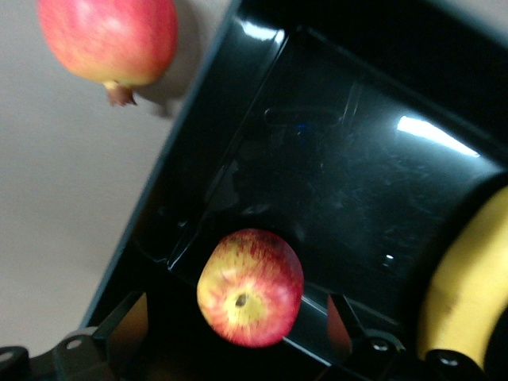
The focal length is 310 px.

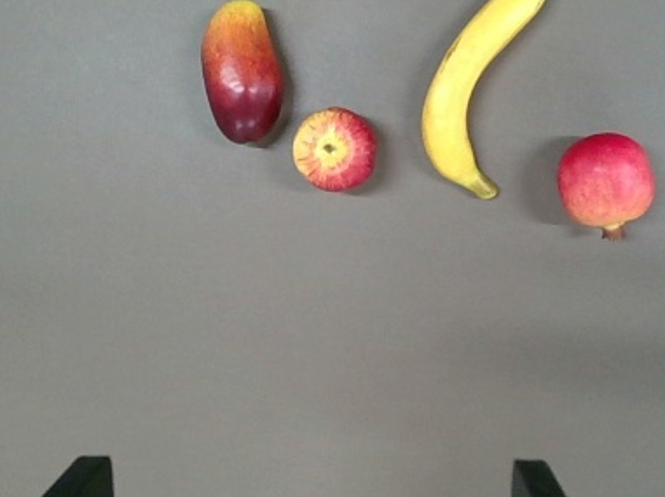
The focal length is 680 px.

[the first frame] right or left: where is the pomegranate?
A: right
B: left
B
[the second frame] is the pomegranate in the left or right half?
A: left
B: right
B
